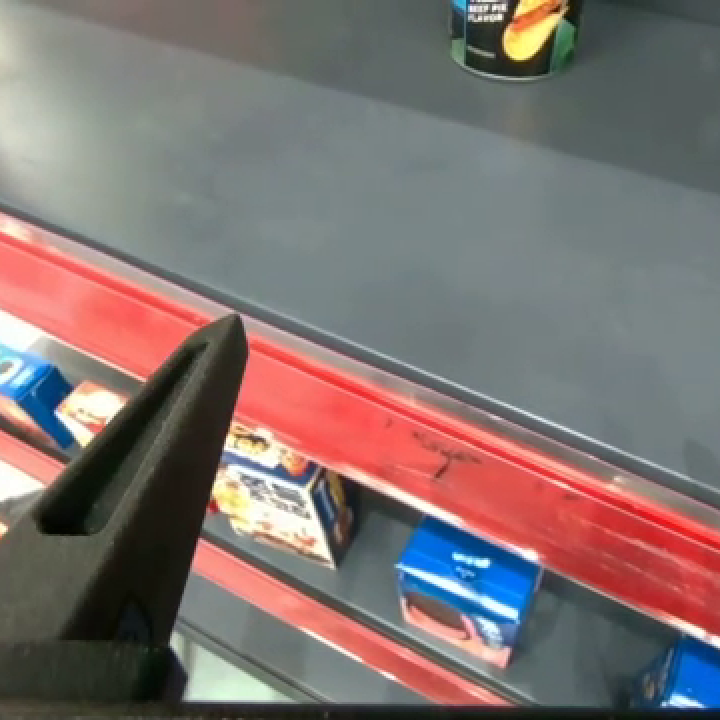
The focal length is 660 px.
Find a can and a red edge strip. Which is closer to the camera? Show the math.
Can: pixel (513, 37), depth ~ 33.8 cm
Red edge strip: pixel (621, 543), depth ~ 22.6 cm
Compare the depths: 22.6 < 33.8
Closer to the camera: red edge strip
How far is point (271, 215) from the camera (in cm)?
28.8
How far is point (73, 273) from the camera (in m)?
0.267
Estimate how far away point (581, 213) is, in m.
0.294
